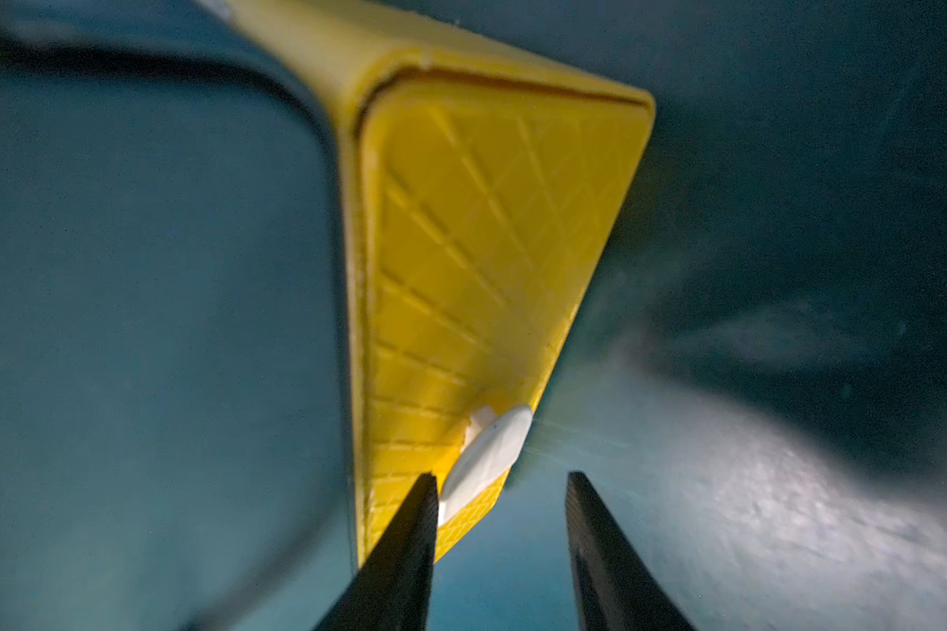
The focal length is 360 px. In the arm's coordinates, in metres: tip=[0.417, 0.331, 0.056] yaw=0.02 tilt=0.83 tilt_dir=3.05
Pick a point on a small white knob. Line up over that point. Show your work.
Small white knob: at (490, 460)
Spot straight below the gripper: (597, 435)
Offset right in the image ≈ -0.013 m
Offset up in the image ≈ 0.005 m (measured parallel to the ground, though from here the point appears below the landing spot)
Image right, in the arm's axes = (cos(yaw), sin(yaw)) = (cos(0.02), sin(0.02)) = (1.000, 0.020)
Image up, in the arm's axes = (-sin(yaw), cos(yaw)) = (-0.020, 1.000)
Move = offset right × image right + offset up × image up = -0.013 × (1.000, 0.020) + 0.005 × (-0.020, 1.000) = (-0.013, 0.005) m
New position = tip + move = (0.417, 0.331) + (-0.013, 0.005) = (0.404, 0.336) m
Length of the move = √((-0.013)² + 0.005²) = 0.014 m
Lined up already (within 0.02 m)? 0.014 < 0.02, so yes
